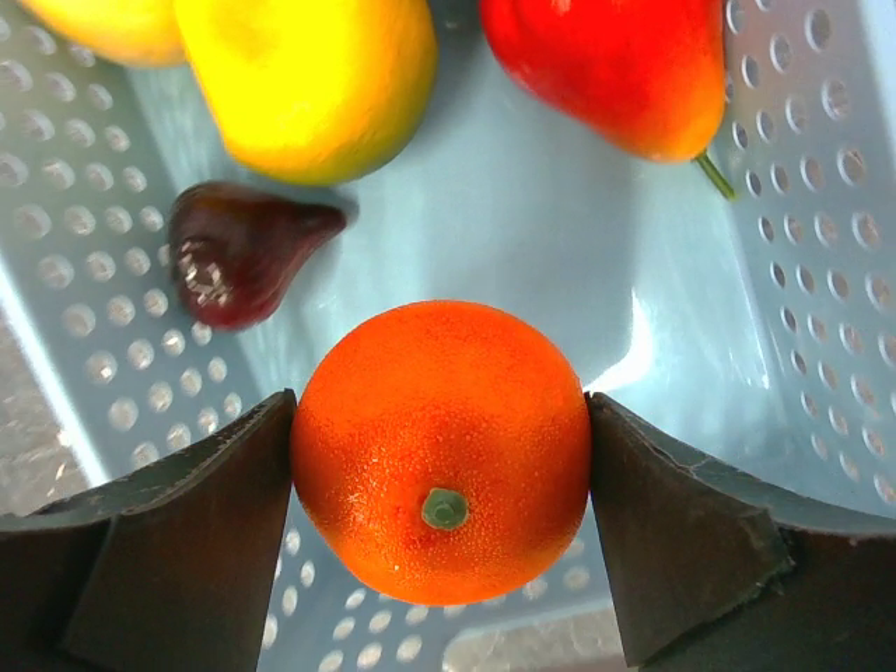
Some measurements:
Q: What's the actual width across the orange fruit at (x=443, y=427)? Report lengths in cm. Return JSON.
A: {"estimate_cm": 6.9}
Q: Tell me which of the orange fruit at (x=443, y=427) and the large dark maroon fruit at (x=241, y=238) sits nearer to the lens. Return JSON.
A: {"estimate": "orange fruit"}
